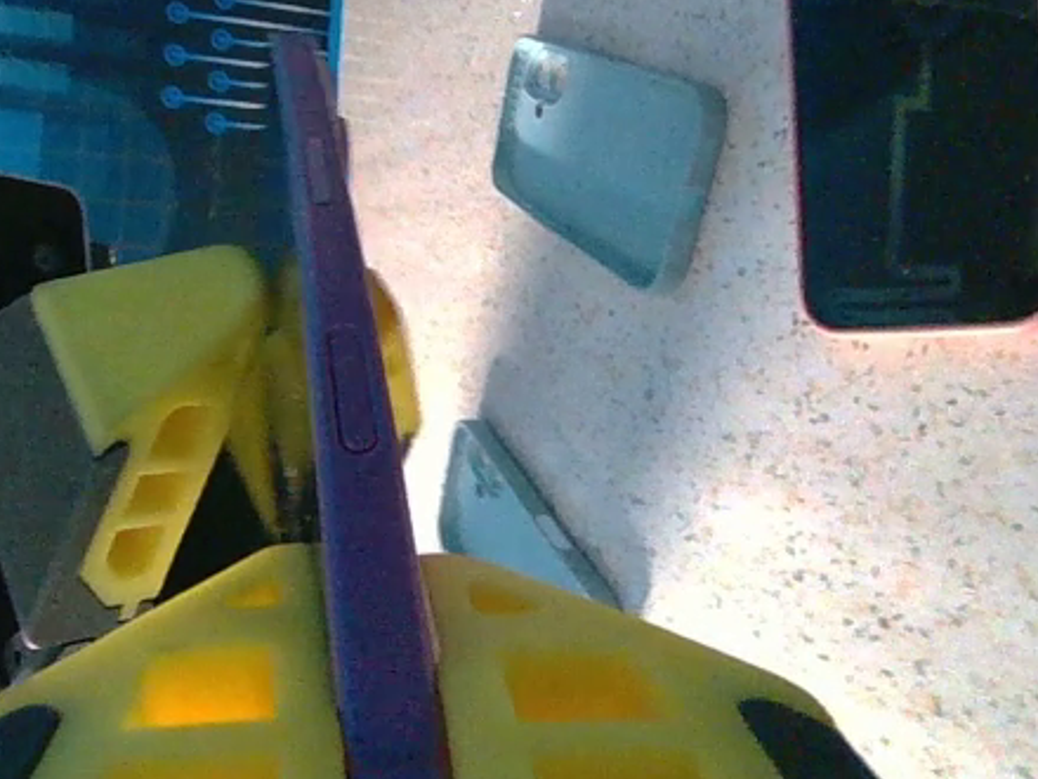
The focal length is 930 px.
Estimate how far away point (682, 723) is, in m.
0.063
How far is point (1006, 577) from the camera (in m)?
0.199
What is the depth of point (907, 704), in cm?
22.0
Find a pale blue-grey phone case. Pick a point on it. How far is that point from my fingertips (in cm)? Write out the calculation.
Where the fingertips would meet: at (399, 602), depth: about 9.3 cm
Pale blue-grey phone case: at (607, 156), depth: about 35.9 cm
Ahead = object depth - fingertip depth = 35.9 - 9.3 = 26.6 cm
Right of the fingertips: about 8.5 cm
Down from the fingertips: about -7.4 cm
Straight-line distance = sqrt(ahead^2 + right^2 + down^2) = sqrt(26.6^2 + 8.5^2 + (-7.4)^2) = 28.9 cm
